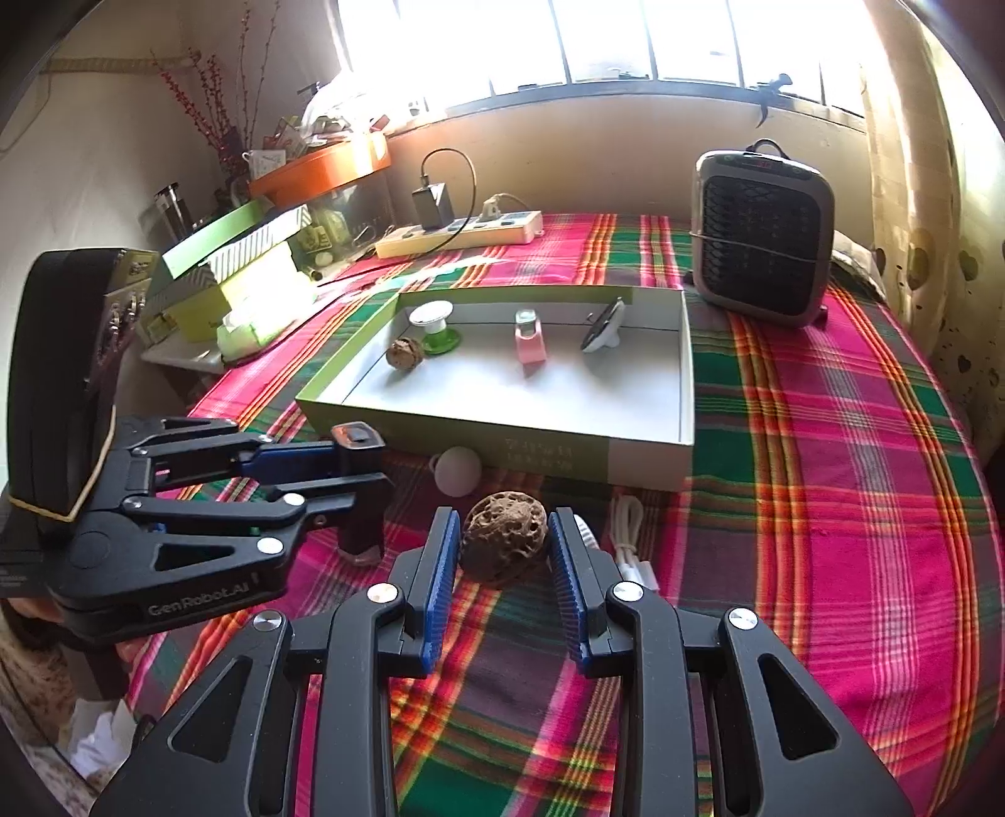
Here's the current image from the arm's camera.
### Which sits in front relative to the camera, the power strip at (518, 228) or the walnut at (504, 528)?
the walnut

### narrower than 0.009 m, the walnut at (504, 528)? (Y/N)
N

